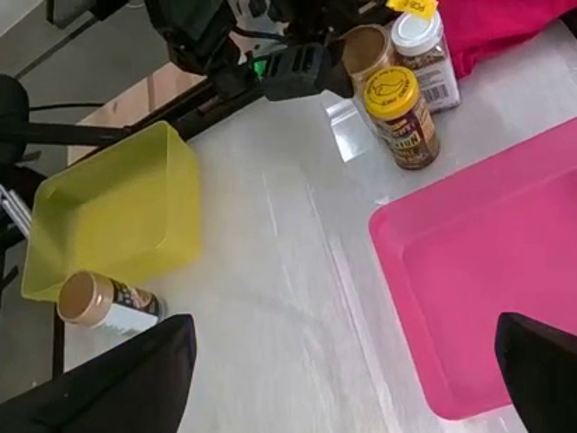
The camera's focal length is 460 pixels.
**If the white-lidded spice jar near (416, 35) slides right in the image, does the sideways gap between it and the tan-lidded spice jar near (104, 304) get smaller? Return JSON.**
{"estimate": "no"}

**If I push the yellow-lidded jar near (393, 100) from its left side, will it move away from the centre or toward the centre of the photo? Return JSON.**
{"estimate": "away from the centre"}

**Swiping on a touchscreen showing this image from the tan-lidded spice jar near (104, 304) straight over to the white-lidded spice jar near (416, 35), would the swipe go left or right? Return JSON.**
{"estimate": "right"}

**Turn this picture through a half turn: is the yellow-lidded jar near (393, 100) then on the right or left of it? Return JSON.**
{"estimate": "left"}

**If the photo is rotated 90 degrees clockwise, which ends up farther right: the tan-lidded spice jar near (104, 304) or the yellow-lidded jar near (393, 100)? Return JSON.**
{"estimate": "the yellow-lidded jar"}

